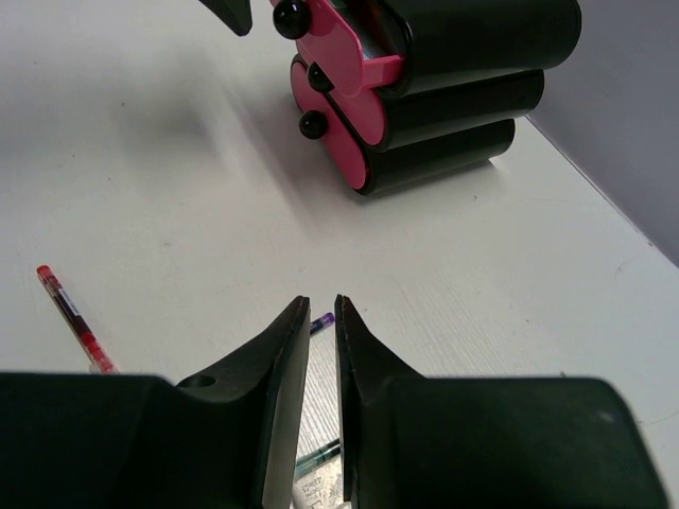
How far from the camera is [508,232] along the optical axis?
1.494 ft

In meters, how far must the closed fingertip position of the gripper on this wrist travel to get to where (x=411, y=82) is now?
0.23

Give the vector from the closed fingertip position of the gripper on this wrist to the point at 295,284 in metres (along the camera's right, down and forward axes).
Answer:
(-0.034, 0.005, 0.227)

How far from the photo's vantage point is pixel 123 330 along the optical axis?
0.33 metres

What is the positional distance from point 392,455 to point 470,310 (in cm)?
38.1

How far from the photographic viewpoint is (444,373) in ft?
1.16

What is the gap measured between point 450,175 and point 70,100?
0.43 meters

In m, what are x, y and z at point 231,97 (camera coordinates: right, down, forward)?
(-0.130, -0.197, 0.498)

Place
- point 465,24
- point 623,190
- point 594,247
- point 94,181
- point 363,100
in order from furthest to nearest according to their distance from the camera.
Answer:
point 623,190 → point 594,247 → point 94,181 → point 363,100 → point 465,24

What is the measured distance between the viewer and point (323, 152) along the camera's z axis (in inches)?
18.62

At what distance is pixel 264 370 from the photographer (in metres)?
0.08

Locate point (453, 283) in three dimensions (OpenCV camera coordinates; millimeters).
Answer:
(111, 22, 406)

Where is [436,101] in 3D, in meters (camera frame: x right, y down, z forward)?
(0.086, -0.141, 0.367)

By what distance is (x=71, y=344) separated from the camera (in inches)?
12.45

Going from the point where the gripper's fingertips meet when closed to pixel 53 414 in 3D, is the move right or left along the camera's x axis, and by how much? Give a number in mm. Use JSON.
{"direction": "left", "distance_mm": 16}

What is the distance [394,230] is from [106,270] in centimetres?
27.0

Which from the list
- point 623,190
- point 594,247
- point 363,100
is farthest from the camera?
point 623,190

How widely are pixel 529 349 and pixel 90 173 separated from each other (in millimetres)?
453

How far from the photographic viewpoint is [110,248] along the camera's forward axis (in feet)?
1.20

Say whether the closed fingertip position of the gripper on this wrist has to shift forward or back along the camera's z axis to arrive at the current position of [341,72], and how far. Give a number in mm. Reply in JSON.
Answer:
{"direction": "forward", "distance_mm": 171}

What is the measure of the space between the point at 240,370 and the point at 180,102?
0.48m

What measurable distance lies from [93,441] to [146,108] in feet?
1.68

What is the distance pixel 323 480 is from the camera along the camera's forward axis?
0.925ft

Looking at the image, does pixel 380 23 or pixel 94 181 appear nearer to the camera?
pixel 380 23

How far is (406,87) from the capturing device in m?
0.32

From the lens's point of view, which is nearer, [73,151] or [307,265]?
[307,265]

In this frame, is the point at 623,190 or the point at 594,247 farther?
the point at 623,190
